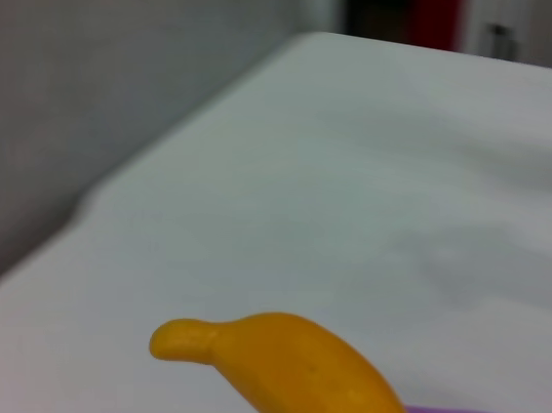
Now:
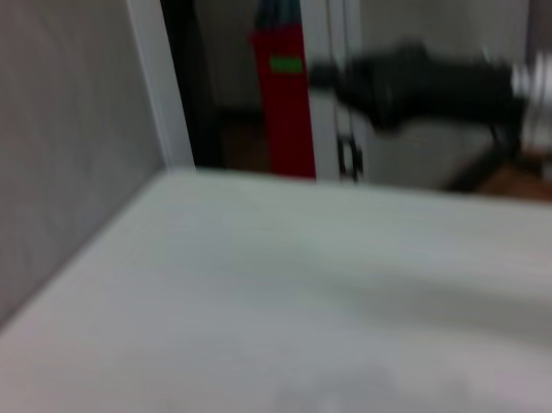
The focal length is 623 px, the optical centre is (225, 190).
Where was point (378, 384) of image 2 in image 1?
[525, 248]
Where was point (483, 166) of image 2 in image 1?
out of view
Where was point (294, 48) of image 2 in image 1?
out of view
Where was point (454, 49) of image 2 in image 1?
out of view
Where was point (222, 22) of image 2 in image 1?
out of view
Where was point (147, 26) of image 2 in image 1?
out of view
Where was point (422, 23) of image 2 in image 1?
out of view
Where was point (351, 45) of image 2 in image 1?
out of view
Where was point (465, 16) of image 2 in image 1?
out of view
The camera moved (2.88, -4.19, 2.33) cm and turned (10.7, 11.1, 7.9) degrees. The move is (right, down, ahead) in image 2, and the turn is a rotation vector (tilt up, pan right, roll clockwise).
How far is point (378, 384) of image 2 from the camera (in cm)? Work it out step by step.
Same point in image 1: (525, 248)
Lens distortion: small
Without the rotation = (525, 248) rotated by (-10.7, -11.1, -7.9) degrees = (406, 328)
Parallax in y = 328 - 384 = -56 px
Pixels from centre = 328 - 190 = 138 px
Depth = (focal length * move down - pixels from centre * move ahead) / parallax = (623 * (-4.19) - 138 * 2.33) / (-56) = (-2610.37 - 321.54) / (-56) = -2931.91 / (-56) = 52.4 cm
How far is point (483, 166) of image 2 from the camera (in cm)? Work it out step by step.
Same point in image 1: out of view, so can't triangulate
Depth ~ 194.7 cm
